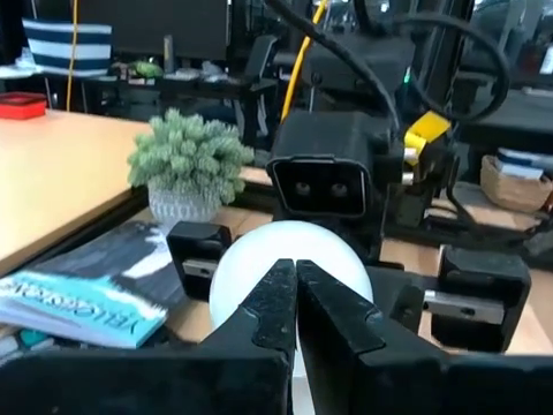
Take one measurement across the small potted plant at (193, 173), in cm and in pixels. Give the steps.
Physical size ~ 14.2 cm
Edge pixels: (132, 154), (242, 189)
Size in pixels = sqrt((242 - 132)**2 + (189 - 154)**2) = 115 px
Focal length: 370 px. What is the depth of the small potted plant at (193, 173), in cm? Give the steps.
Depth = focal length * physical size / size in pixels = 370 * 14.2 / 115 = 45.7 cm
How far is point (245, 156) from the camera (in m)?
0.473
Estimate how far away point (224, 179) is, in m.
0.455
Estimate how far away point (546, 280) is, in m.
0.436
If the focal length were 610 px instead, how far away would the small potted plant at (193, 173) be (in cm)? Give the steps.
Depth = focal length * physical size / size in pixels = 610 * 14.2 / 115 = 75.3 cm
